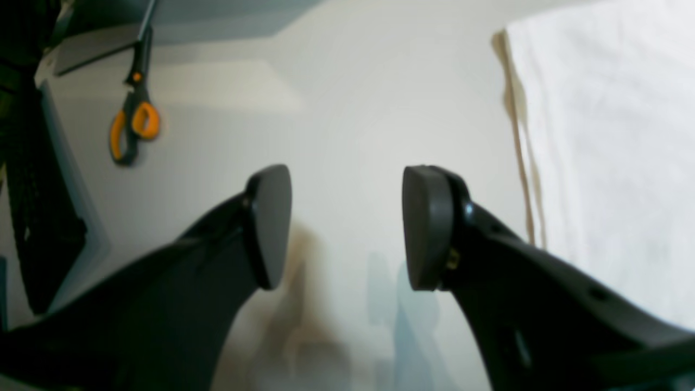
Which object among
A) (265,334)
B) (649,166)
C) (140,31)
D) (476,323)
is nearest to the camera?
(476,323)

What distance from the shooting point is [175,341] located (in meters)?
0.062

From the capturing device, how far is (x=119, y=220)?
0.355 meters

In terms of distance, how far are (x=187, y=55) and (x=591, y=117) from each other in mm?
447

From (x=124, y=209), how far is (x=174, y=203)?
0.284 feet

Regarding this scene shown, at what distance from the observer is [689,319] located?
14.2cm

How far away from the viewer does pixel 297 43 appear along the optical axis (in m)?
0.305

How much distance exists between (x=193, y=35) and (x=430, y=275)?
460 mm

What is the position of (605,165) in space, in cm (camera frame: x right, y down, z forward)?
(14.7, -1.9, 17.0)

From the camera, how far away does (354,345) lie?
0.683ft

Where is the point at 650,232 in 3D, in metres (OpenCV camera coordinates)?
(0.159, 0.018, 0.155)

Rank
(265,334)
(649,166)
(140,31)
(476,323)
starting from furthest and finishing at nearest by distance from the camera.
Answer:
(140,31)
(265,334)
(649,166)
(476,323)

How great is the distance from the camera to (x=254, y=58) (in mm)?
329

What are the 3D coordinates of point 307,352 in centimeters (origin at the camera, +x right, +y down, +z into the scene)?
(-3.5, 11.6, 22.2)

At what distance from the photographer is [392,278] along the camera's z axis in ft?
0.679

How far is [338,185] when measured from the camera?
24.3 cm

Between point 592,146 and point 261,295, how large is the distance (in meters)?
0.260

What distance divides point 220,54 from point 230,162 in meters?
0.153

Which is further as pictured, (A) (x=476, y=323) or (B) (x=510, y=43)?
(B) (x=510, y=43)

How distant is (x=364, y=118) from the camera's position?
247mm

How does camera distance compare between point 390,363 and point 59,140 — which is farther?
point 59,140

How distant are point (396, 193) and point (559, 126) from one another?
0.366 feet

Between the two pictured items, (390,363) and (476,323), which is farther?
(390,363)
